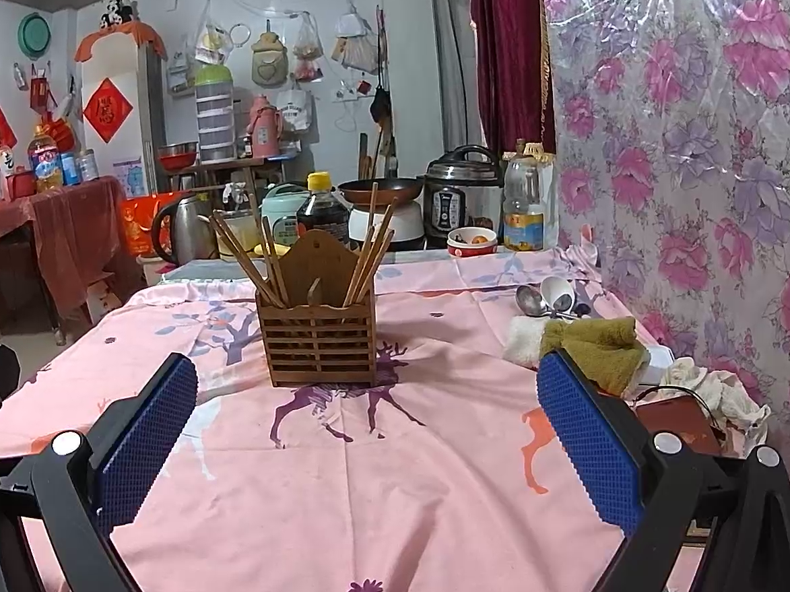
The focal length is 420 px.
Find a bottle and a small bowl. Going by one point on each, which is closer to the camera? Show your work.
Bottle: pixel (324, 214), depth ≈ 58.1 cm
Small bowl: pixel (459, 241), depth ≈ 98.9 cm
Compare the depths: 58.1 < 98.9
Closer: bottle
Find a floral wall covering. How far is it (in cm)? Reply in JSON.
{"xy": [717, 208], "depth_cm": 39.2}
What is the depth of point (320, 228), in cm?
57.5
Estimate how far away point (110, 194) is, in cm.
206.3
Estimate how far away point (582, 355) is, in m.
0.435
